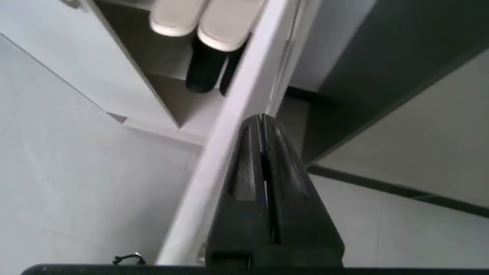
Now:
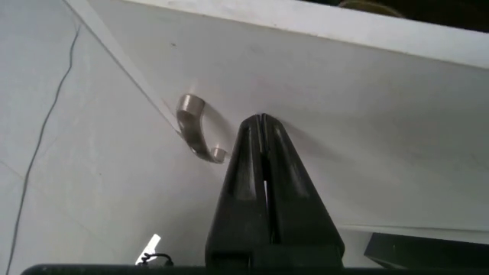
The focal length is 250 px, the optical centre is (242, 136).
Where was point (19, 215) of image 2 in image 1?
out of view
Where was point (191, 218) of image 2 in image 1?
[142, 196]
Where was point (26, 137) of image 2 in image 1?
out of view
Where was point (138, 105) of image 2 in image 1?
[64, 112]
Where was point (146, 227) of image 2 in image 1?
[102, 217]
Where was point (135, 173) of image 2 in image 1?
[78, 174]
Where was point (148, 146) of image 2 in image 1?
[85, 146]
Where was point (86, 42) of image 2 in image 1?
out of view
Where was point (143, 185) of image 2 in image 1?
[89, 181]
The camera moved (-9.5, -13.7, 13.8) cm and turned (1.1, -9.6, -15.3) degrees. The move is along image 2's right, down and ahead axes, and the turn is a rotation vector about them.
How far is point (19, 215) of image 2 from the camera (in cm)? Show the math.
Match in image 1: out of view, so can't triangulate
Estimated depth: about 101.3 cm
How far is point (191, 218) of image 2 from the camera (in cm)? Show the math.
Match in image 1: (142, 196)
Lens distortion: small
Without the rotation = (142, 196) rotated by (-1.1, 9.6, 15.3) degrees = (175, 176)
Shift in y = 176 - 218 = -42 px
Pixels from centre = 176 - 136 = 40 px
Depth = (focal length * move down - pixels from centre * move ahead) / shift = (250 * (-13.7) - 40 * 13.8) / (-42) = (-3425 - 552) / (-42) = -3977 / (-42) = 94.7 cm
